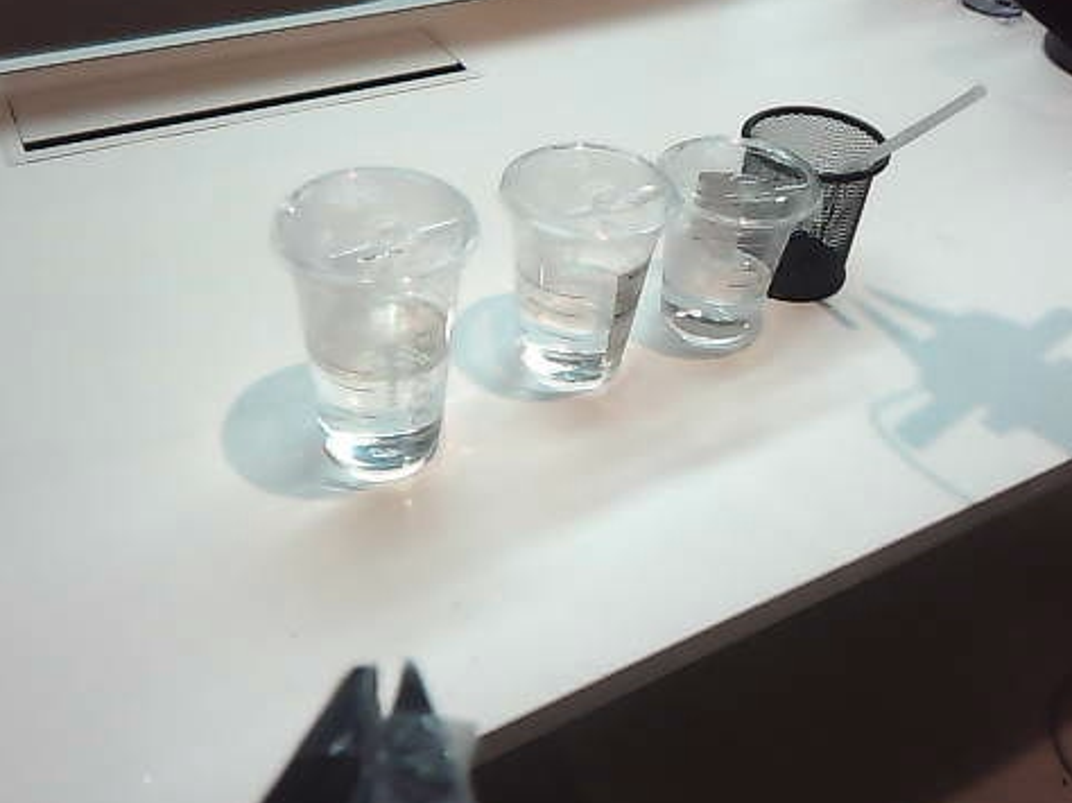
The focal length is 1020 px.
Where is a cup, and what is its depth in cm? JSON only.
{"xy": [372, 238], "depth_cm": 46.9}
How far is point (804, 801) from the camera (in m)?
1.097
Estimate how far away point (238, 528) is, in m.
0.520
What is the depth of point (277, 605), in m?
0.486
